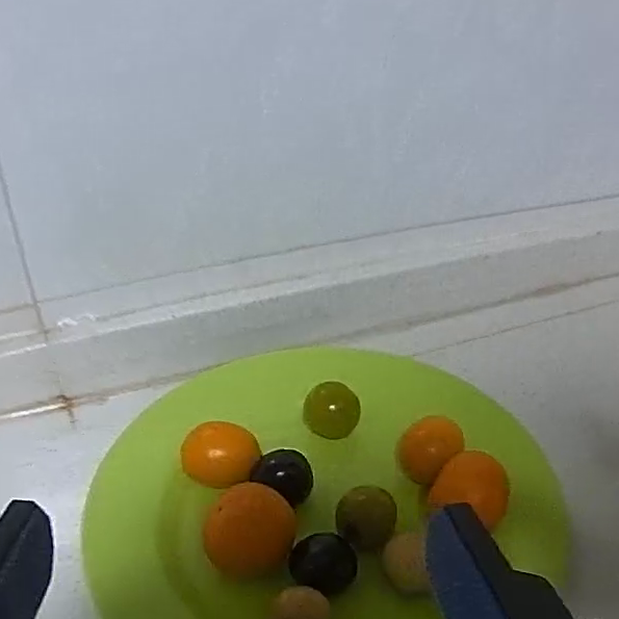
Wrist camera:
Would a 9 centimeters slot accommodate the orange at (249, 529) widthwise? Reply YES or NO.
YES

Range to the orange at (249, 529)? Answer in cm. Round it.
25

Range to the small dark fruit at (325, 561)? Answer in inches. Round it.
9

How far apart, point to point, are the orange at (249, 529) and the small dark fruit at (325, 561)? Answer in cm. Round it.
3

